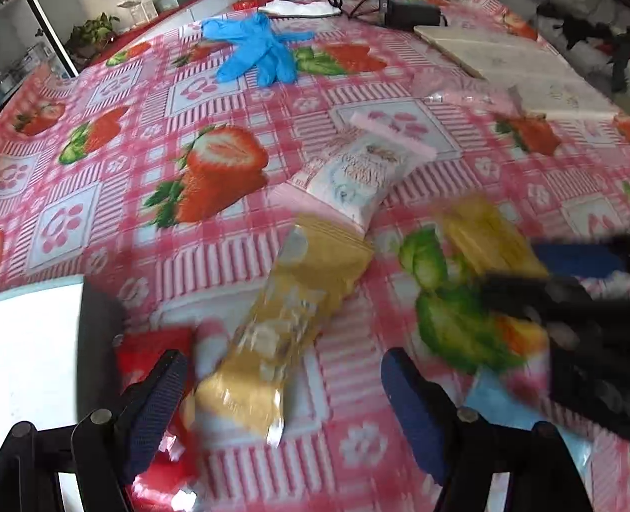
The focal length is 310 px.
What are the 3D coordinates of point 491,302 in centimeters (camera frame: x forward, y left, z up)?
(11.8, -7.8, -1.9)

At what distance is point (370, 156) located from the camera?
5.95 inches

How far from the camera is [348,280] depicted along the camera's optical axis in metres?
0.13

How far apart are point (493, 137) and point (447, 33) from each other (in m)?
0.20

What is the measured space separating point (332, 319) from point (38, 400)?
5.47 inches

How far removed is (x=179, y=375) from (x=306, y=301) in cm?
5.6

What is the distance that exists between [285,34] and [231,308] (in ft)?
1.04

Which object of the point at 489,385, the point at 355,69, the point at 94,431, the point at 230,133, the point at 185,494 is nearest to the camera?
the point at 94,431

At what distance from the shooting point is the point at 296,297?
0.12 metres

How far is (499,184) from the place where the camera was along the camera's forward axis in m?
0.16

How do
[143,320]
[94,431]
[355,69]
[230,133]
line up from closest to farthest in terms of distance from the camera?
[94,431] < [143,320] < [230,133] < [355,69]

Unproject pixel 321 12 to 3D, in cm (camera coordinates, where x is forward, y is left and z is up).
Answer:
(30.7, -1.9, 31.6)

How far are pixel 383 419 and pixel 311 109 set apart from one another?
198mm

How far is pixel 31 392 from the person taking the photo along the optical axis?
0.267ft

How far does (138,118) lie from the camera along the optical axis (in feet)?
0.75

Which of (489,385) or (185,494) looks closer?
(185,494)

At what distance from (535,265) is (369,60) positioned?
0.23 m

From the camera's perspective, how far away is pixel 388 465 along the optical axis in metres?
0.10

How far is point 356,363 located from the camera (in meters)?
0.12

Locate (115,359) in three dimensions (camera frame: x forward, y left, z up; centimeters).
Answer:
(11.5, 9.2, -4.8)

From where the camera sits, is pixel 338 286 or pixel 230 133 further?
pixel 230 133

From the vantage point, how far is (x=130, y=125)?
22.5 centimetres

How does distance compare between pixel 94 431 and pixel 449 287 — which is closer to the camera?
pixel 94 431
